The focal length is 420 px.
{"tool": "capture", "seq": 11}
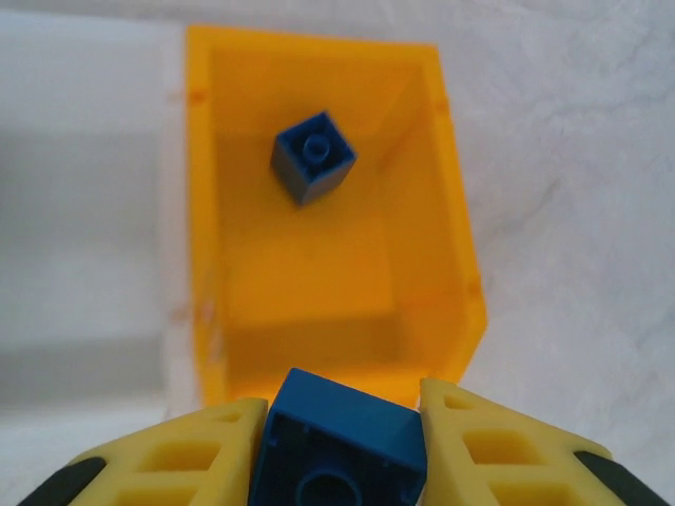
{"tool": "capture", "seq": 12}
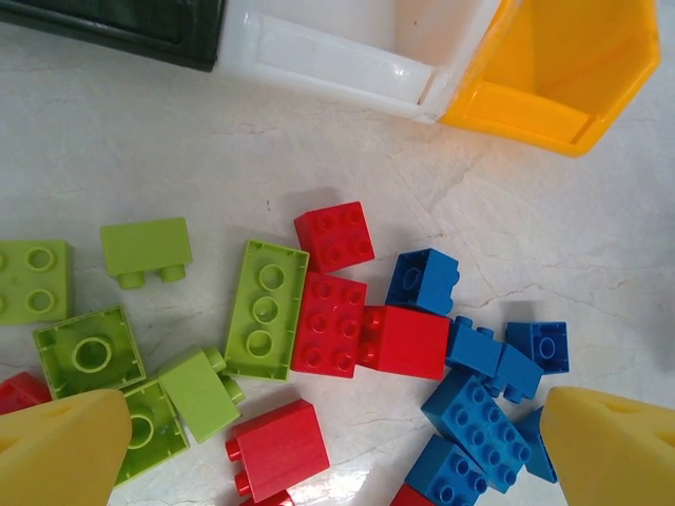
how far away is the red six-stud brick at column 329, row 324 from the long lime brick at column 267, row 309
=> around 1.2 in
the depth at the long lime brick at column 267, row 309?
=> around 7.9 in
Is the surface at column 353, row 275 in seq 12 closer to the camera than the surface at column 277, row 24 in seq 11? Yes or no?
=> yes
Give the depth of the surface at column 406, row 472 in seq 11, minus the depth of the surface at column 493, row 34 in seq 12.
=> -5.0 in
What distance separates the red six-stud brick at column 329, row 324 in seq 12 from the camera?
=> around 7.9 in
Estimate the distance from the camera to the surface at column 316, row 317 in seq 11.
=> around 9.3 in
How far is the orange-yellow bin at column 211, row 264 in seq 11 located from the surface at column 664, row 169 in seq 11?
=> around 14.2 in
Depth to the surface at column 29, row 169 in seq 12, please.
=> around 6.9 in
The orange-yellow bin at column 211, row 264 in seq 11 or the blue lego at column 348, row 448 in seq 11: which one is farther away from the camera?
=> the orange-yellow bin
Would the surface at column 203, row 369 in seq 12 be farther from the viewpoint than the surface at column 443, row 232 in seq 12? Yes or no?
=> no
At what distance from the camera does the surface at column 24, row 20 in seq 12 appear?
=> around 6.2 in
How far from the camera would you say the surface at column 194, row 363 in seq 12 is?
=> around 6.5 in
